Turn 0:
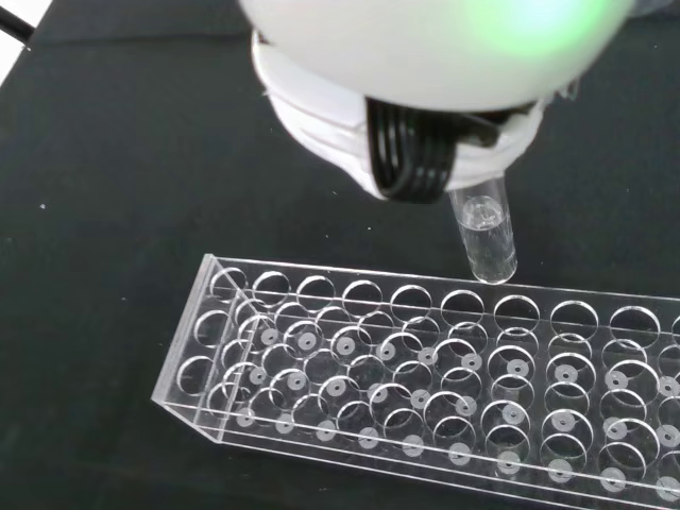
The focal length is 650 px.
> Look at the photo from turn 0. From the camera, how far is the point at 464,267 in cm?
38.8 cm
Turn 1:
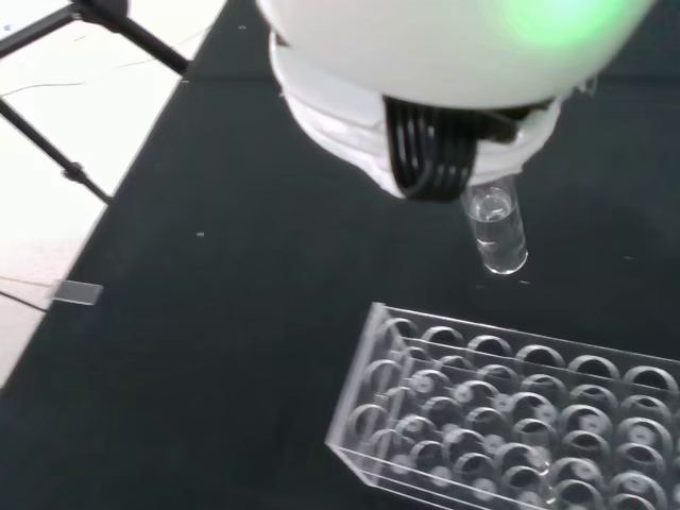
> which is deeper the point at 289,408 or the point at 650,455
the point at 289,408
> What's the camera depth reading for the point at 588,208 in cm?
43.2 cm
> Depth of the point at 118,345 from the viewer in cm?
48.2 cm
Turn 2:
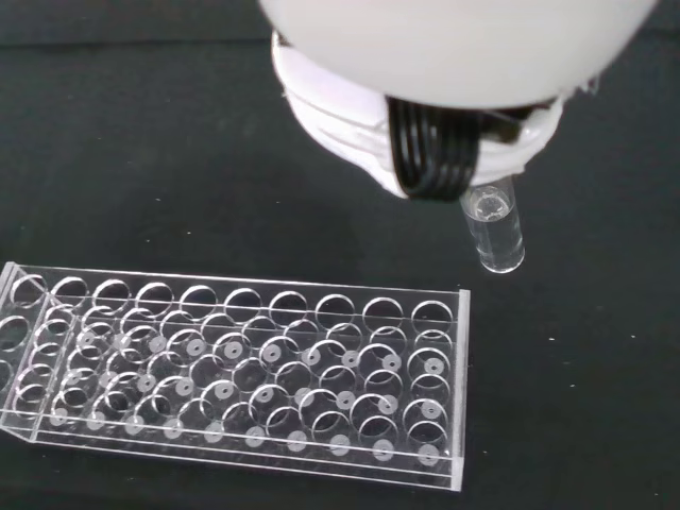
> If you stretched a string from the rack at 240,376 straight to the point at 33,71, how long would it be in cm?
33.6 cm
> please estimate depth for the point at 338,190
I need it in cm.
44.5 cm
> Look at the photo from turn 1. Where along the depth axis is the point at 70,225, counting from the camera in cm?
159.2 cm
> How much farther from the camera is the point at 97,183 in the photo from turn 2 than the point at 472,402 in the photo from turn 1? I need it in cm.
9.3 cm
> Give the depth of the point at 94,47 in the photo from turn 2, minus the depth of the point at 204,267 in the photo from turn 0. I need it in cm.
20.5 cm
